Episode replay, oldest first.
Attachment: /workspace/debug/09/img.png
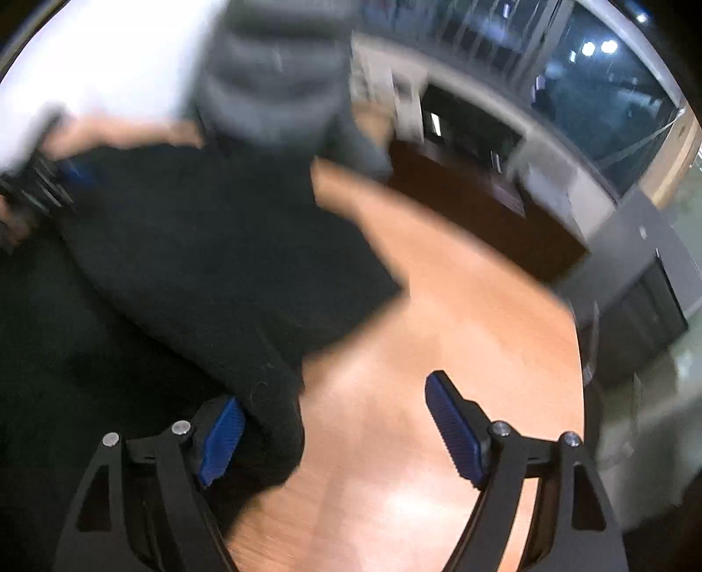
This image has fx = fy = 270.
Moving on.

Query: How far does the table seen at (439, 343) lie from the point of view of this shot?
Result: 25.3 cm.
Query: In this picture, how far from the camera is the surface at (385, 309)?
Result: 25.7 cm.
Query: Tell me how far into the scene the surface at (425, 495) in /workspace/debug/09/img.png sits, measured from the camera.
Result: 17.2 cm.
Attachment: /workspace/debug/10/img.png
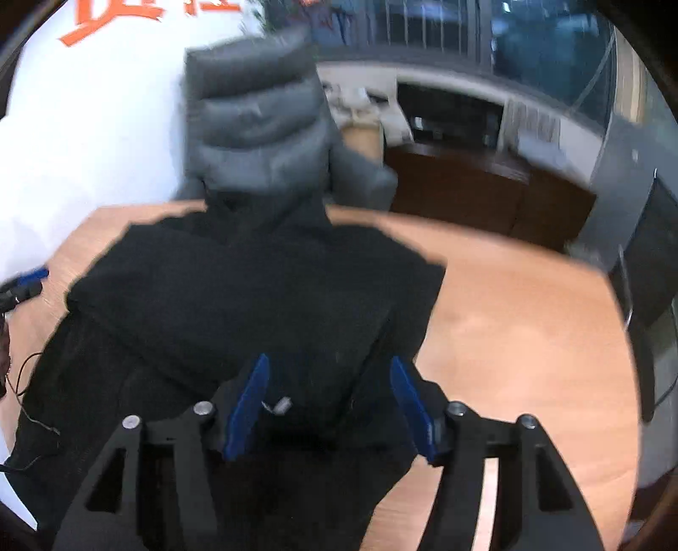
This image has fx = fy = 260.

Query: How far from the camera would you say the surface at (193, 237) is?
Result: 33.6 cm.
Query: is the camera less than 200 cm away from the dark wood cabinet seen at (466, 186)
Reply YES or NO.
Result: YES.
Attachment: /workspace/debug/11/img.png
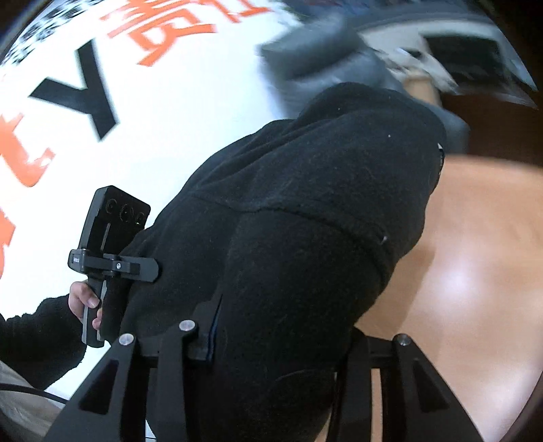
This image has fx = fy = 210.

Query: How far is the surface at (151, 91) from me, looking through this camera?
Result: 66.1 cm.
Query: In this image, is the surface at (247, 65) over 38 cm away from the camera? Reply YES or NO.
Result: YES.
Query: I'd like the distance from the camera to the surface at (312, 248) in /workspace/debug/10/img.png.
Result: 30.5 cm.
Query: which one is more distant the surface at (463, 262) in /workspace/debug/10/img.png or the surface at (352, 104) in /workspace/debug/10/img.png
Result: The surface at (352, 104) in /workspace/debug/10/img.png.
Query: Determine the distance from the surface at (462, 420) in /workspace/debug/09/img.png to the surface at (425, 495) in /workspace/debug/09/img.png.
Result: 15.5 cm.
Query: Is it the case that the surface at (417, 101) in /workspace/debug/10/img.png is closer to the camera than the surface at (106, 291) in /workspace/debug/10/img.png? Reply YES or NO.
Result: NO.
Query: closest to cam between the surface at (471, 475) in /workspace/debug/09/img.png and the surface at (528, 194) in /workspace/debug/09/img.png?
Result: The surface at (471, 475) in /workspace/debug/09/img.png.
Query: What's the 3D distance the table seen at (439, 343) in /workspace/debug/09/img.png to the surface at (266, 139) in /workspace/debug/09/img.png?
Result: 92.9 cm.
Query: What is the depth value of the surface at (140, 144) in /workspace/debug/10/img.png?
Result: 68.5 cm.
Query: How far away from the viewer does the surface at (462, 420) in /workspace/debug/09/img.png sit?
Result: 7.7 cm.
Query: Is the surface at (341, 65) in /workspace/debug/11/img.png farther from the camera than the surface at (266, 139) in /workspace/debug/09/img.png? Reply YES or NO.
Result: NO.
